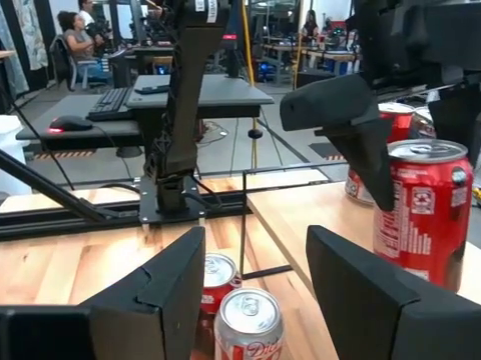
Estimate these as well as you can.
<question>In the robot's wrist image, does the tool tip move up or down to aim at the Diet Coke can seen at (247, 320)?</question>
<answer>down</answer>
<question>How far forward along the approach axis does the board seen at (301, 216) sit relative to the gripper's fingertips, in cm?</question>
<answer>25.7 cm</answer>
<question>Give the along-axis distance from the fingertip plane to the Diet Coke can seen at (247, 320). Measure in cm.</question>
<answer>12.8 cm</answer>
<question>right shift needed to reach the board seen at (301, 216)?</question>
<answer>yes</answer>
